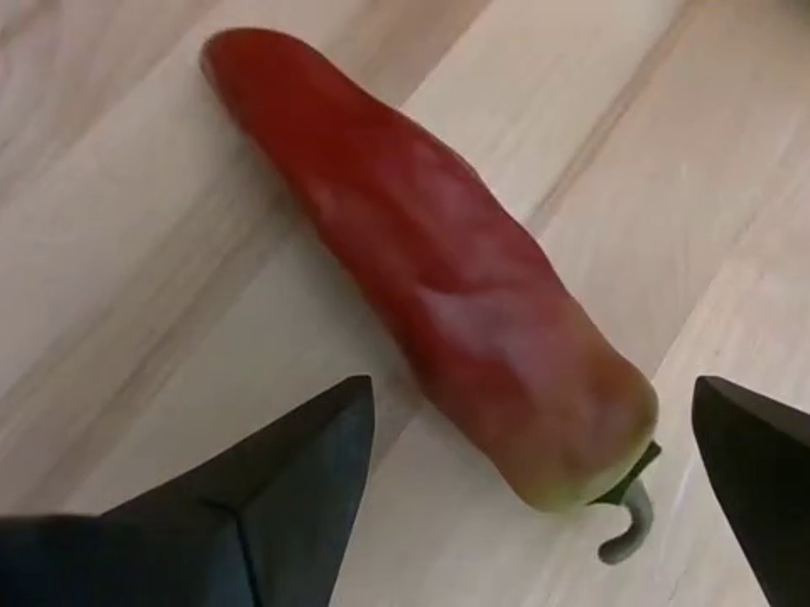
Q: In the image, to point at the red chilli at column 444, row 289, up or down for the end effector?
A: That's a move up.
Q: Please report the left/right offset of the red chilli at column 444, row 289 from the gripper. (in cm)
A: Just about 1.8cm left.
